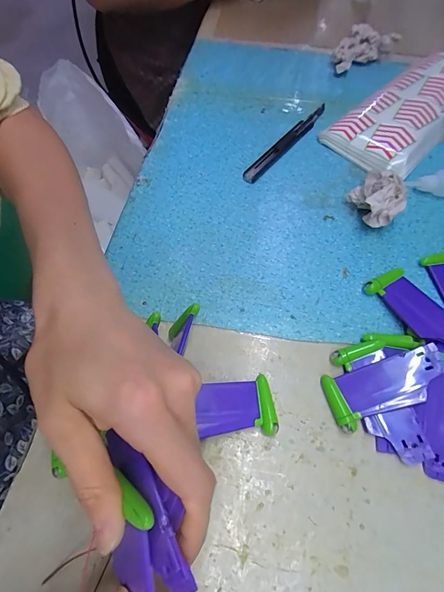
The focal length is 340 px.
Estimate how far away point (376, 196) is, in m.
0.30
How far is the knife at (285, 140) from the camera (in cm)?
38.8
